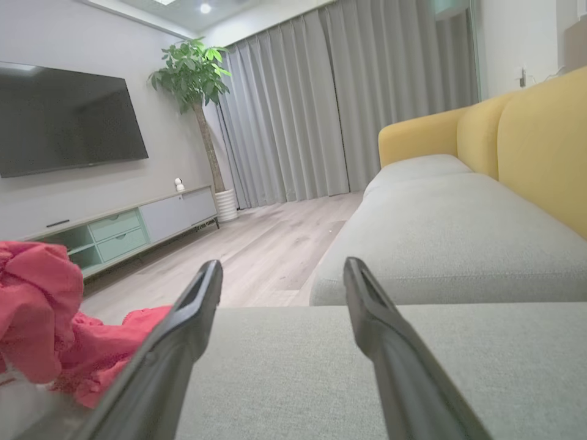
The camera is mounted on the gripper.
what depth is pixel (x=68, y=105) at
[m]
2.23 m
From the camera, how far is pixel (x=504, y=171)? [m]
1.30 m
Would you say pixel (x=77, y=228) or pixel (x=300, y=329) is farther from the camera?
pixel (x=77, y=228)
